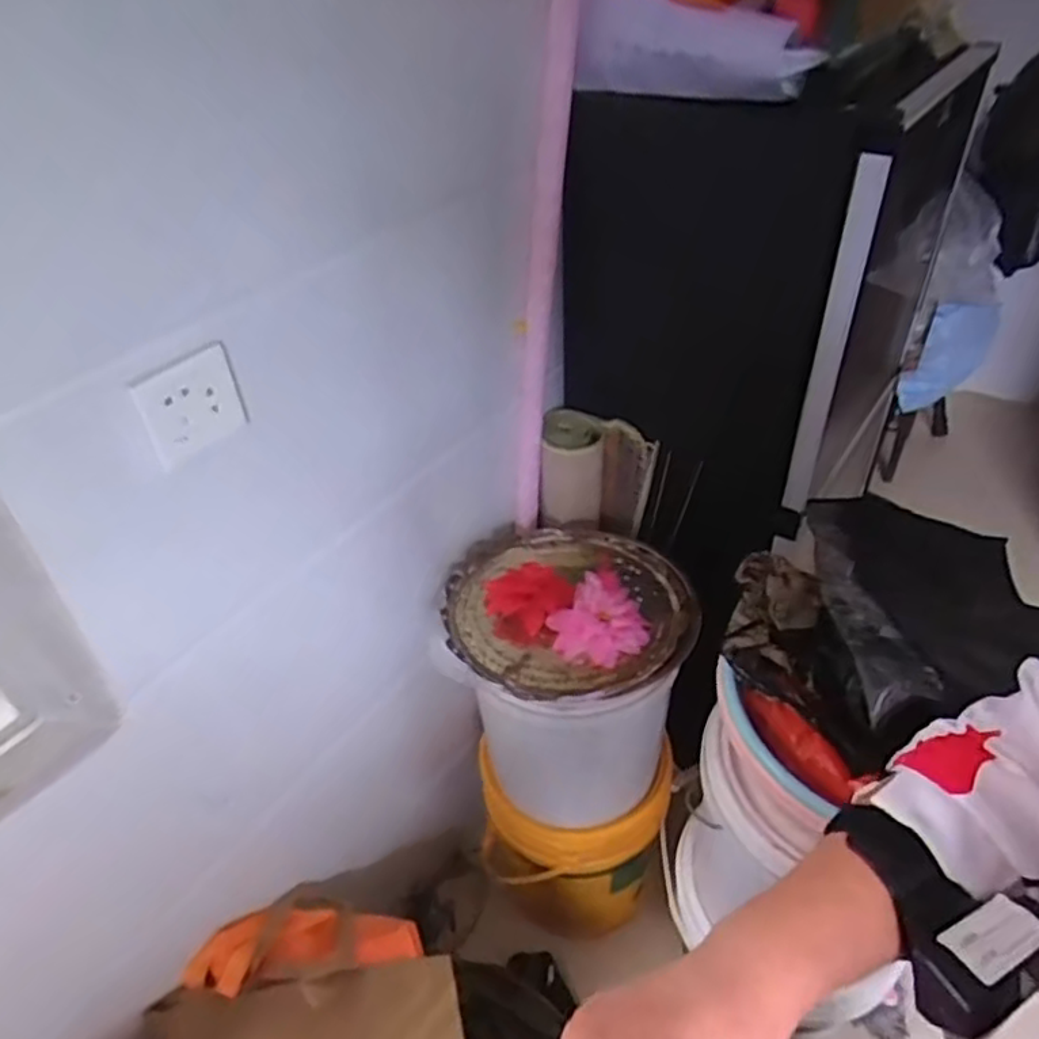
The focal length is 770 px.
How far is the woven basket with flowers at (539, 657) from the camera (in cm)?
101.2
